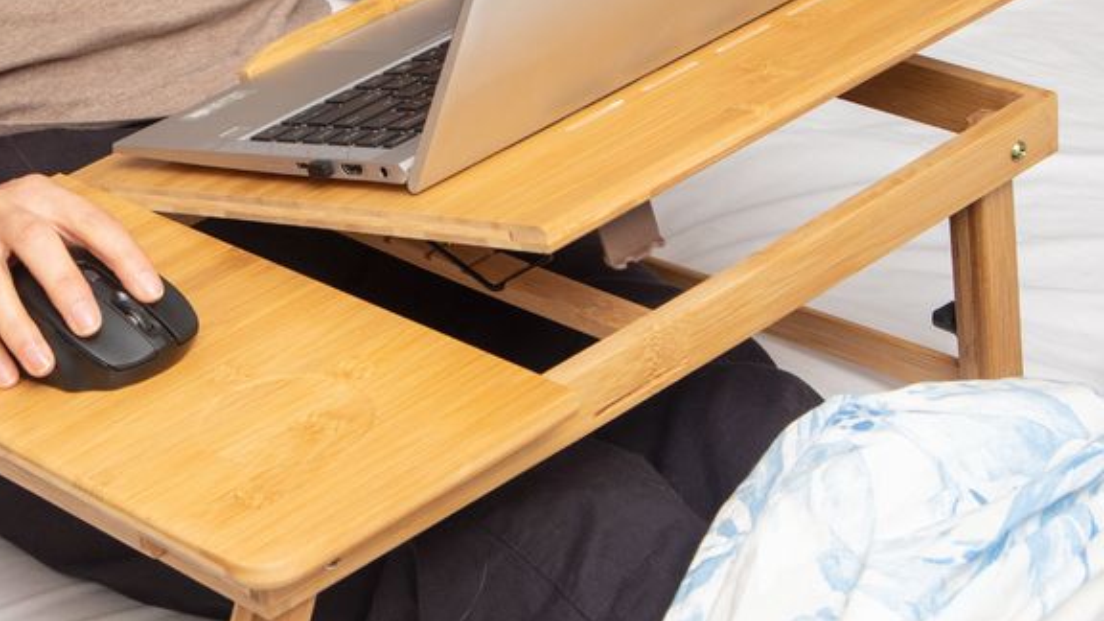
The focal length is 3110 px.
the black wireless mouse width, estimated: 0.06 meters
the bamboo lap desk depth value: 1.56 meters
